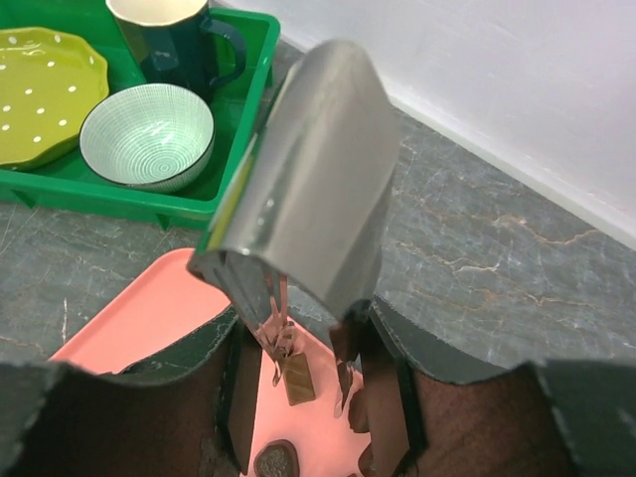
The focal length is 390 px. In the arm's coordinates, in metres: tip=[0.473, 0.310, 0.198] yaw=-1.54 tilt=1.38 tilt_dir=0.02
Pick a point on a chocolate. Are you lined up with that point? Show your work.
Chocolate: pixel (276, 461)
Where the gripper would land if lowered vertically: (311, 293)
Offset right in the picture: about -0.013 m
Offset up in the picture: about -0.058 m
Picture right, in the arm's axes = (cos(yaw), sin(yaw)) = (cos(-1.54), sin(-1.54)) = (0.031, -1.000)
Picture up, in the arm's axes = (-sin(yaw), cos(yaw)) = (1.000, 0.031)
Move = offset right * picture right + offset up * picture up = -0.013 * (0.031, -1.000) + (-0.058) * (1.000, 0.031) = (-0.058, 0.011) m
Target = tip + move = (0.473, 0.310) + (-0.058, 0.011) = (0.415, 0.321) m
Length of the move = sqrt((-0.058)^2 + 0.011^2) = 0.059 m
Lined up (within 0.02 m)? 0.059 >= 0.02, so no
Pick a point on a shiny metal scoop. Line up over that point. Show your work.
Shiny metal scoop: pixel (301, 214)
Where the gripper would land if lowered vertically: (311, 293)
Offset right in the picture: about -0.006 m
Offset up in the picture: about -0.010 m (measured in the arm's xy plane; from this camera angle, the point appears above the landing spot)
Picture right, in the arm's axes = (cos(yaw), sin(yaw)) = (cos(-1.54), sin(-1.54)) = (0.031, -1.000)
Picture up, in the arm's axes = (-sin(yaw), cos(yaw)) = (1.000, 0.031)
Move = offset right * picture right + offset up * picture up = -0.006 * (0.031, -1.000) + (-0.010) * (1.000, 0.031) = (-0.010, 0.006) m
Target = tip + move = (0.473, 0.310) + (-0.010, 0.006) = (0.463, 0.316) m
Length of the move = sqrt((-0.010)^2 + 0.006^2) = 0.012 m
Already lined up (within 0.02 m)? 0.012 < 0.02, so yes
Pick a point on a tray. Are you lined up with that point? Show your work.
Tray: pixel (63, 184)
Where the gripper would land if lowered vertically: (311, 293)
Offset right in the picture: about -0.185 m
Offset up in the picture: about 0.129 m
Picture right, in the arm's axes = (cos(yaw), sin(yaw)) = (cos(-1.54), sin(-1.54)) = (0.031, -1.000)
Picture up, in the arm's axes = (-sin(yaw), cos(yaw)) = (1.000, 0.031)
Move = offset right * picture right + offset up * picture up = -0.185 * (0.031, -1.000) + 0.129 * (1.000, 0.031) = (0.123, 0.189) m
Target = tip + move = (0.473, 0.310) + (0.123, 0.189) = (0.596, 0.499) m
Length of the move = sqrt(0.123^2 + 0.189^2) = 0.225 m
Lined up (within 0.02 m)? 0.225 >= 0.02, so no
